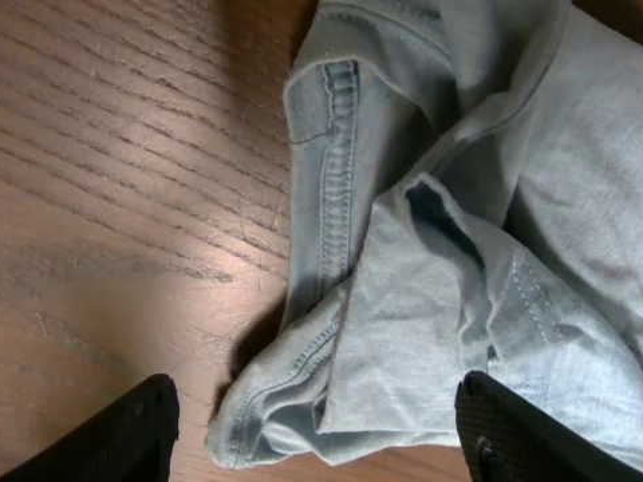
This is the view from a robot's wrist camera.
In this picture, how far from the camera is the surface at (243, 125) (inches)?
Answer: Somewhere near 5.0 inches.
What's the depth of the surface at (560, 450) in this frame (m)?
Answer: Close to 0.061 meters.
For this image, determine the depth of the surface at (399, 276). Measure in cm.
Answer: About 14.1 centimeters from the camera.
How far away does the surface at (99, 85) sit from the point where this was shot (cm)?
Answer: 11.8 centimeters or so.
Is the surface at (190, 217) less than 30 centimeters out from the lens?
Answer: Yes
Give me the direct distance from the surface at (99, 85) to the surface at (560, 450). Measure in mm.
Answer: Somewhere around 132 millimeters.
